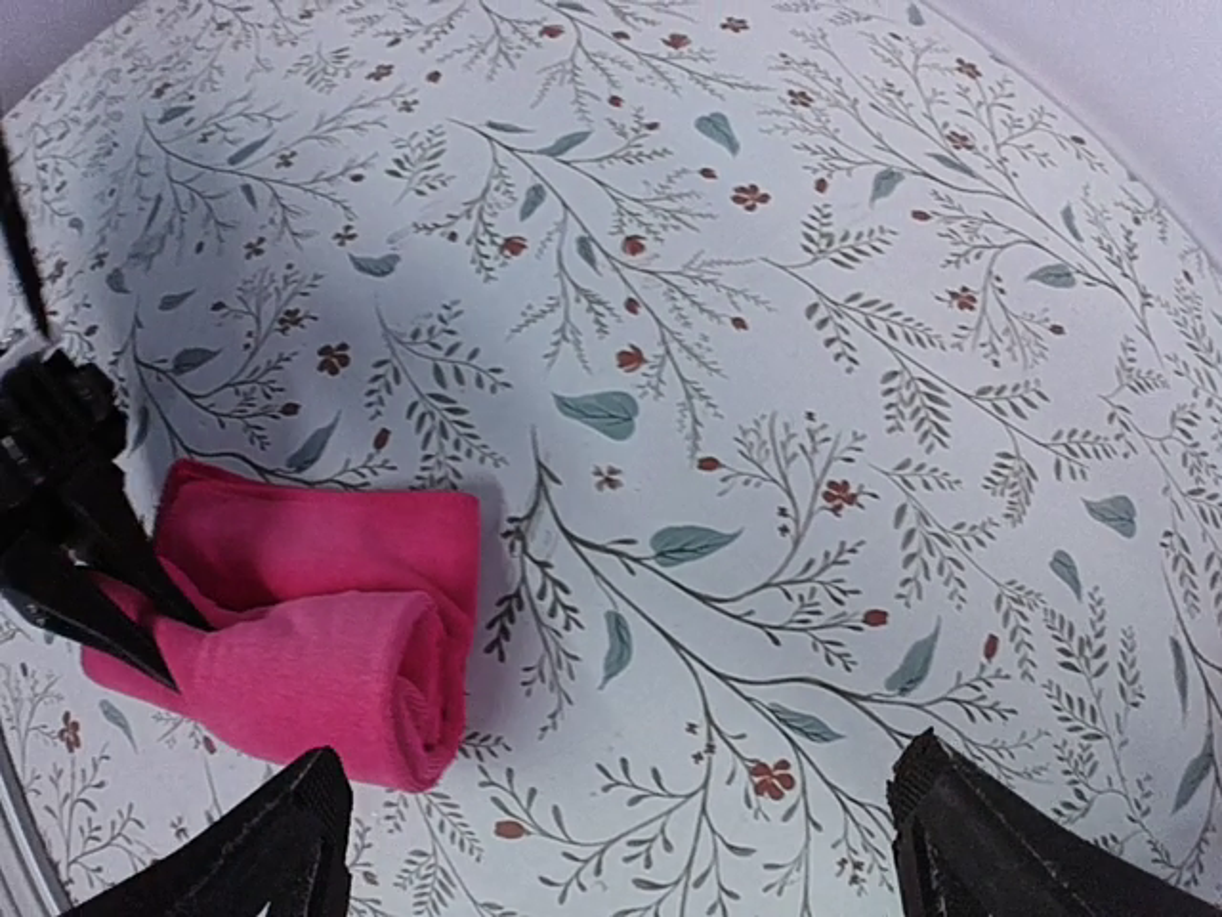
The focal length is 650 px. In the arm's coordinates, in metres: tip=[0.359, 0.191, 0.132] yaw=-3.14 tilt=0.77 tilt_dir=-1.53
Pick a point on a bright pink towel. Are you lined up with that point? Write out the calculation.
Bright pink towel: pixel (337, 597)
Where the gripper would land if lowered vertically: (638, 722)
Gap right in the picture ≈ -0.095 m
Gap up in the picture ≈ 0.040 m
Picture right, in the arm's axes = (cos(yaw), sin(yaw)) = (cos(-3.14), sin(-3.14)) = (-1.000, -0.002)
Picture up, in the arm's axes = (-sin(yaw), cos(yaw)) = (0.002, -1.000)
Move = gap right × picture right + gap up × picture up = -0.095 × (-1.000, -0.002) + 0.040 × (0.002, -1.000) = (0.095, -0.040) m
Goal = tip + move = (0.359, 0.191) + (0.095, -0.040) = (0.454, 0.151) m
Distance to move = √(0.095² + (-0.040)²) = 0.103 m
Lined up (within 0.02 m)? 0.103 ≥ 0.02, so no
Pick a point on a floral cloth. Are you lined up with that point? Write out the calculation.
Floral cloth: pixel (812, 362)
Where the gripper would land if lowered vertically: (638, 722)
Gap right in the picture ≈ 0.074 m
Gap up in the picture ≈ 0.134 m
Picture right, in the arm's axes = (cos(yaw), sin(yaw)) = (cos(-3.14), sin(-3.14)) = (-1.000, -0.002)
Picture up, in the arm's axes = (-sin(yaw), cos(yaw)) = (0.002, -1.000)
Move = gap right × picture right + gap up × picture up = 0.074 × (-1.000, -0.002) + 0.134 × (0.002, -1.000) = (-0.074, -0.134) m
Goal = tip + move = (0.359, 0.191) + (-0.074, -0.134) = (0.285, 0.057) m
Distance to move = √((-0.074)² + (-0.134)²) = 0.153 m
Lined up (within 0.02 m)? 0.153 ≥ 0.02, so no
